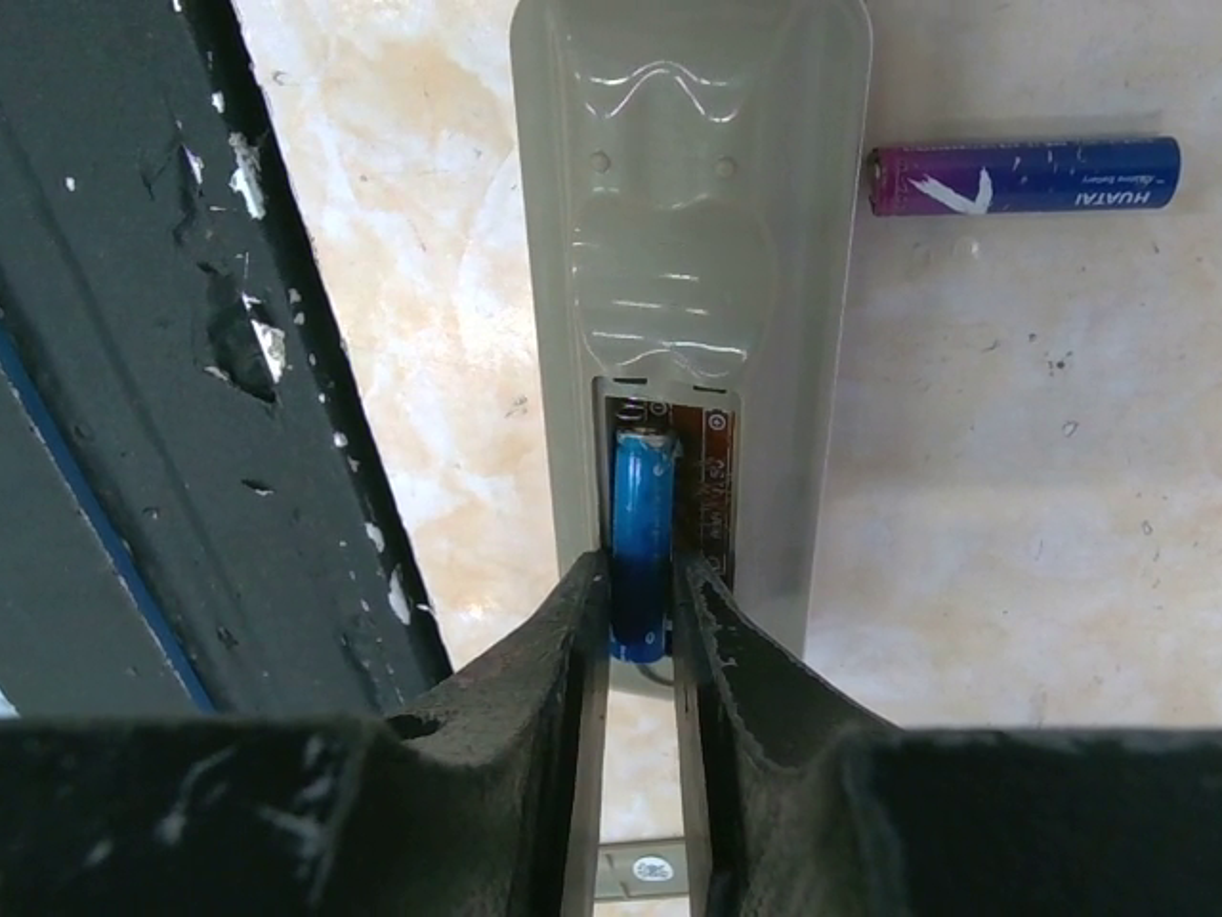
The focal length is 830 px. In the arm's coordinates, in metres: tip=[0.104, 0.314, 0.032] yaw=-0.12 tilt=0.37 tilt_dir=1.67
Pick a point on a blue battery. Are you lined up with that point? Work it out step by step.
Blue battery: pixel (644, 447)
Spot straight below the gripper: (642, 577)
Error right in the picture ≈ 0.001 m
Error up in the picture ≈ 0.028 m
Picture right, in the arm's axes = (cos(yaw), sin(yaw)) = (cos(-0.12), sin(-0.12)) = (0.993, -0.120)
Picture up, in the arm's axes = (-sin(yaw), cos(yaw)) = (0.120, 0.993)
Move = error right × picture right + error up × picture up = 0.001 × (0.993, -0.120) + 0.028 × (0.120, 0.993) = (0.004, 0.028) m
Goal = tip + move = (0.104, 0.314) + (0.004, 0.028) = (0.108, 0.342) m
Length of the move = √(0.004² + 0.028²) = 0.028 m
Lined up (within 0.02 m)? 0.028 ≥ 0.02, so no
